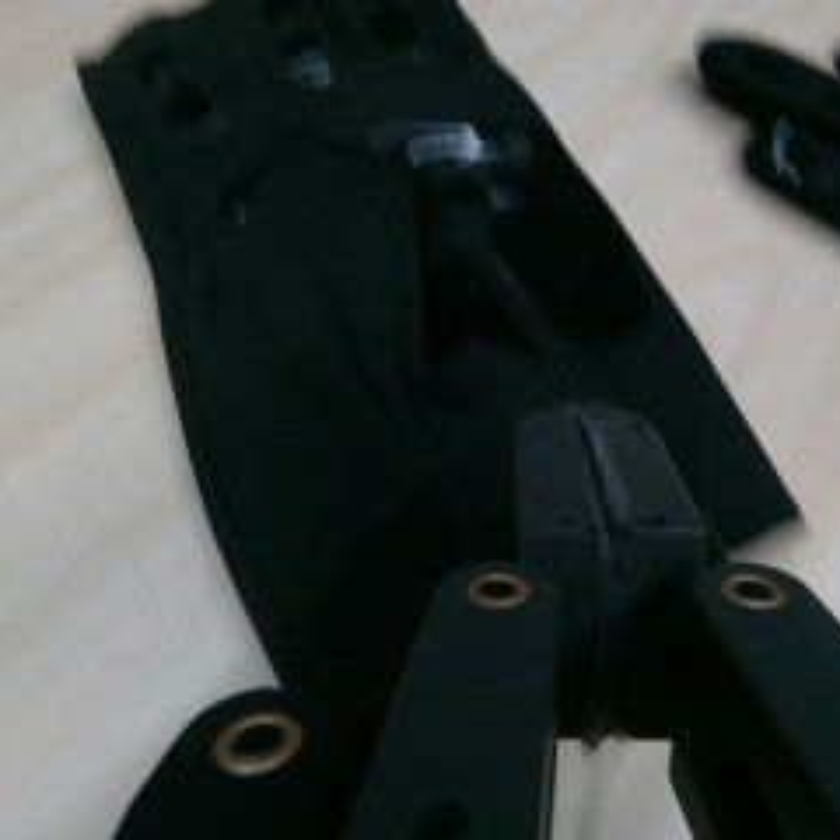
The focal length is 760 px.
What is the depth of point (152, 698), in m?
0.124
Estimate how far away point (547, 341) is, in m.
0.153
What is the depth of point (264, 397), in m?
0.145
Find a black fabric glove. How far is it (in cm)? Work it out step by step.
Location: (411, 292)
Edge pixels: (180, 409), (602, 204)
Size in pixels = sqrt((602 - 180)^2 + (409 - 204)^2) = 469 px
Actual size ≈ 10.2 cm
Depth = focal length * actual size / size in pixels = 760 * 10.2 / 469 = 16.5 cm
